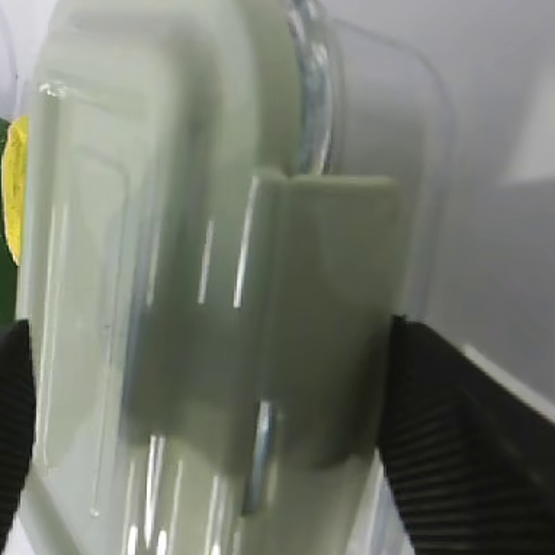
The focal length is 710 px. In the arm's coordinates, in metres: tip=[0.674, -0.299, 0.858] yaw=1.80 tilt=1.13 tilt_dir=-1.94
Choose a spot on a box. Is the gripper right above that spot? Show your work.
Box: pixel (179, 302)
Spot straight below the gripper: (202, 367)
Gap right in the picture ≈ 0.010 m (measured in the arm's xy plane; from this camera angle, the point appears left of the landing spot)
Gap up in the picture ≈ 0.011 m
Picture right, in the arm's axes = (cos(yaw), sin(yaw)) = (cos(1.80), sin(1.80)) = (-0.227, 0.974)
Picture up, in the arm's axes = (-sin(yaw), cos(yaw)) = (-0.974, -0.227)
Move = gap right * picture right + gap up * picture up = 0.010 * (-0.227, 0.974) + 0.011 * (-0.974, -0.227) = (-0.013, 0.007) m
Target = tip + move = (0.674, -0.299) + (-0.013, 0.007) = (0.661, -0.292) m
Distance to move = sqrt((-0.013)^2 + 0.007^2) = 0.015 m
Lined up (within 0.02 m)? 0.015 < 0.02, so yes
